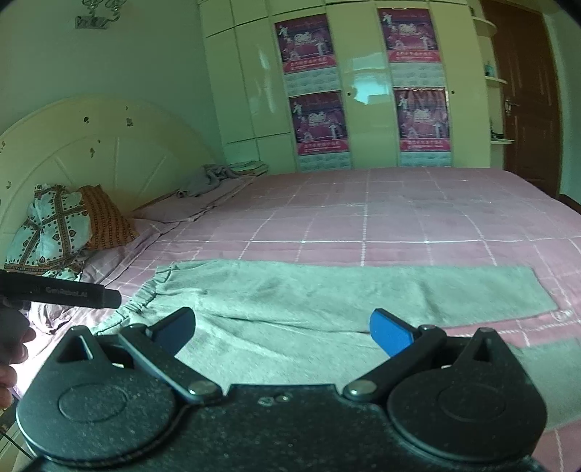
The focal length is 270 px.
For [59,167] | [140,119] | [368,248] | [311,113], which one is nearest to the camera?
[368,248]

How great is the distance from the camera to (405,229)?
66.2 centimetres

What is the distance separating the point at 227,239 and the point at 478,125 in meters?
1.928

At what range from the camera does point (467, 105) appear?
140.7cm

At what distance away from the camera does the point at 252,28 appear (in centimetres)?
151.6

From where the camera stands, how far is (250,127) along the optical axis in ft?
6.383

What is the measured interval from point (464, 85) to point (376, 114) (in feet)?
2.452

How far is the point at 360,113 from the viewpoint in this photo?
1.691 metres

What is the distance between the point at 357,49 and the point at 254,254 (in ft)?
5.509

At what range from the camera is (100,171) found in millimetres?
992

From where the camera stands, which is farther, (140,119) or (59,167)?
(140,119)

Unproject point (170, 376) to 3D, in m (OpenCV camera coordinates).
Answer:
(-0.030, 0.034, 0.059)

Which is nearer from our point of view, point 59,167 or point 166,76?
point 59,167

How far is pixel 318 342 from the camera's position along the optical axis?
37.4 centimetres

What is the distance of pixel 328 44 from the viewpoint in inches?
58.26

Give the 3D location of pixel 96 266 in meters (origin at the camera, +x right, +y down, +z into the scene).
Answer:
(-0.627, 0.076, 0.737)

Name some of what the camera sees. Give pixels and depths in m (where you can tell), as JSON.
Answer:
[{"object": "pink checked bed", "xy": [399, 225], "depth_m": 0.690}, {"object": "brown door", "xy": [526, 94]}, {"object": "green pants", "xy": [290, 294], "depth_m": 0.506}, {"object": "pale wardrobe", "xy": [367, 84], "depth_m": 1.569}]

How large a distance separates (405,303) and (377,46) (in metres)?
1.818
